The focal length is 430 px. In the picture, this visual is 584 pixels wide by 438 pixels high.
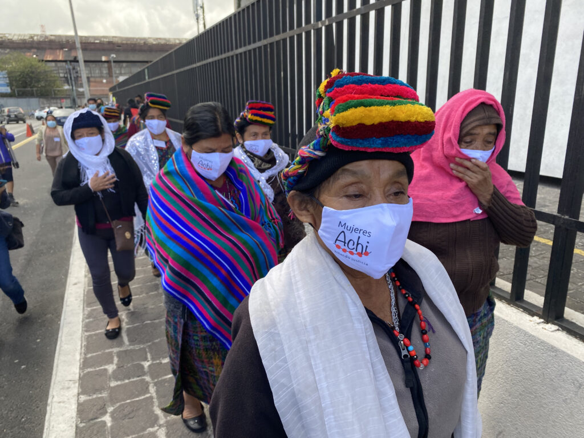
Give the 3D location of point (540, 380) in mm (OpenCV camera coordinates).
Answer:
(1316, 852, 2279)

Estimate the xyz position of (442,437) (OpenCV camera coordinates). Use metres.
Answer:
(0.46, 0.67, 1.32)

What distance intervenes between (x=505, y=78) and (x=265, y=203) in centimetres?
170

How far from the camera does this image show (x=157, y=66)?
1465cm

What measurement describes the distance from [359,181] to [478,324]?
1397mm

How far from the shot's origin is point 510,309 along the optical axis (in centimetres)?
262

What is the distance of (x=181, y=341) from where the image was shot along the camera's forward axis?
2627mm

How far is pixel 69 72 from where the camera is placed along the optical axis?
6869cm

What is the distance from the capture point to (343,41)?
12.9ft

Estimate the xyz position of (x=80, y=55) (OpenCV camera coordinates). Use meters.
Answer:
(-14.01, -10.87, 28.58)

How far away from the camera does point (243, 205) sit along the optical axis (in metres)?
2.89

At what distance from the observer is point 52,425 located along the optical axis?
293 cm

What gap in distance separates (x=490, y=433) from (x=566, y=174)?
5.16 ft

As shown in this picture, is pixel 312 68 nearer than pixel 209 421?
No

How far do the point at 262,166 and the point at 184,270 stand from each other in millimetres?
1629

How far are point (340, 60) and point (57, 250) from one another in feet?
17.6

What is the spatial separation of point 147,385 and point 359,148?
293cm

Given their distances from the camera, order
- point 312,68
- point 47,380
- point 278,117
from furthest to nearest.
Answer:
point 278,117 > point 312,68 > point 47,380

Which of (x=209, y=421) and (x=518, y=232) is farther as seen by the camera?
(x=209, y=421)

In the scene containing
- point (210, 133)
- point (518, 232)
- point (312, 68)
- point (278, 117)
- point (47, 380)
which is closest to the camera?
point (518, 232)

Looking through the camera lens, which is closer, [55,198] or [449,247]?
[449,247]

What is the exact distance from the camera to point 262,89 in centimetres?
561

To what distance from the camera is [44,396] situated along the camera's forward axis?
336cm
